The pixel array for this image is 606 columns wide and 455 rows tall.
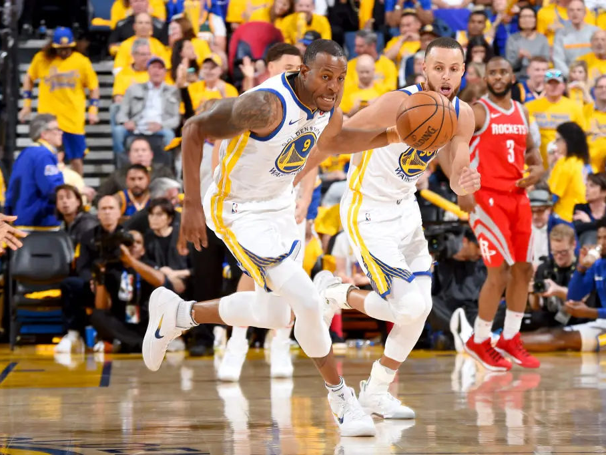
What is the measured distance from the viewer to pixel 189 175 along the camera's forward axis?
9.54 m

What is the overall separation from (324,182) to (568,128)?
2.86 meters

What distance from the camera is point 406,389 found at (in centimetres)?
1388

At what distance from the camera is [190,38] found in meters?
26.3

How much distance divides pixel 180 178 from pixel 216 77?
1700 millimetres

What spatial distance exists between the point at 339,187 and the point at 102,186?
2621mm

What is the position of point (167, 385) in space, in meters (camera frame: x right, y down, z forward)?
(-0.99, 1.14, 14.47)

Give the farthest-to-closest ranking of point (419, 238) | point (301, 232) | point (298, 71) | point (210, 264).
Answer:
1. point (210, 264)
2. point (301, 232)
3. point (419, 238)
4. point (298, 71)

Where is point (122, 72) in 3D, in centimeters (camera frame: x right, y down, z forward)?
(-231, -198, 2547)

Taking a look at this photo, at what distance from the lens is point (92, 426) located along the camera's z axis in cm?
1063

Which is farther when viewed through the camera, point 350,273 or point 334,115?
point 350,273

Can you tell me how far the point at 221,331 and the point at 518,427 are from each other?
33.7ft

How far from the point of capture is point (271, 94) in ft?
32.3

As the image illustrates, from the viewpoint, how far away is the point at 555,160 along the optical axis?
23.0 metres

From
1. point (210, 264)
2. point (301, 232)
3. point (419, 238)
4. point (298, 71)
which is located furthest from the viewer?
point (210, 264)

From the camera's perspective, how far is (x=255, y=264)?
34.4 ft

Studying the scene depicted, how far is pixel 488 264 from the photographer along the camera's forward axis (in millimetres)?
16057

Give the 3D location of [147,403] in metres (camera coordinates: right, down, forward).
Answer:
(-0.98, 1.10, 12.55)

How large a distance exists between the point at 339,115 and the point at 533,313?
964cm

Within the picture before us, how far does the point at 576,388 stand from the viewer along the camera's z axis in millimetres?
13778

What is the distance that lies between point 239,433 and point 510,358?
288 inches

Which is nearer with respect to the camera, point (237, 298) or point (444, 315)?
point (237, 298)
